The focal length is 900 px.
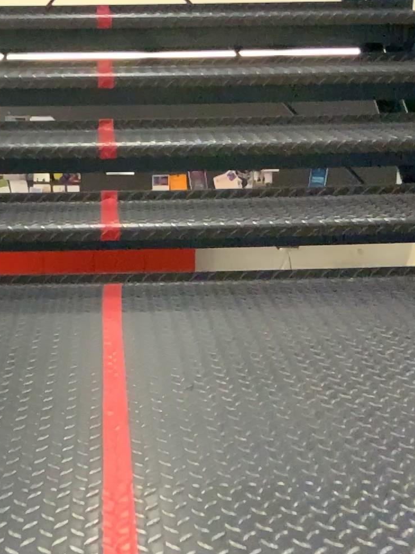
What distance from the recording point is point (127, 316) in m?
2.13

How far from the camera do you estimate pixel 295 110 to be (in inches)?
119

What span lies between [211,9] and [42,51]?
0.66m

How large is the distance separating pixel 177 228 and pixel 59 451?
118 cm

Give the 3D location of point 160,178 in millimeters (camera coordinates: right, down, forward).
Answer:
(-142, -296, 2732)

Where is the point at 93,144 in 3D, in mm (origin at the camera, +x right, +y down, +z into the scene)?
(-359, -415, 2846)

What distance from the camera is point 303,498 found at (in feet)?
4.31

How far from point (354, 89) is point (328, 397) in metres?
1.63

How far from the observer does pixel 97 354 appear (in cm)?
188

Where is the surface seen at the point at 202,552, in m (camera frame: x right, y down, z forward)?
(-0.01, 0.37, 1.17)

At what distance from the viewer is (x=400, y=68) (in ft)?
10.3

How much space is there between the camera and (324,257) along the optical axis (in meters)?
2.52

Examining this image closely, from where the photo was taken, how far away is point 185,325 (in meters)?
2.07

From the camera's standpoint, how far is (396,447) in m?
1.48

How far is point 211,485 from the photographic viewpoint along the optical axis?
1346mm
